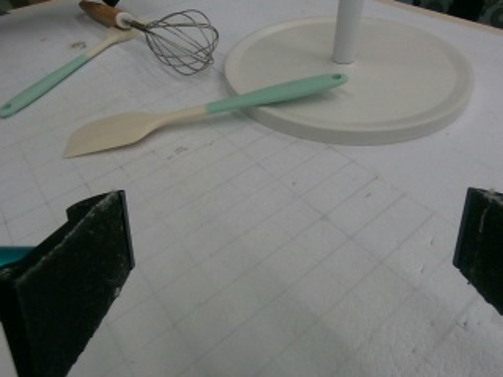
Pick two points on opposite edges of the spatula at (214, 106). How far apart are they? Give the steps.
Real span ≈ 20.5 cm
Opposite edges: (68, 143), (342, 74)
Apparent span = √((342 − 68)² + (143 − 74)²) = 283 px
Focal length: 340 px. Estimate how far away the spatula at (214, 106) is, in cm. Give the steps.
Distance from the camera = focal length × real span ÷ apparent span = 340 × 20.5 ÷ 283 = 24.6 cm
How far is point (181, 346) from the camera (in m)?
0.14
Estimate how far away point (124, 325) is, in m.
0.15
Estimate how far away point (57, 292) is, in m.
0.06
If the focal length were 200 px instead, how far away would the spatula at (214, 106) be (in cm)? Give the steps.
Distance from the camera = focal length × real span ÷ apparent span = 200 × 20.5 ÷ 283 = 14.5 cm
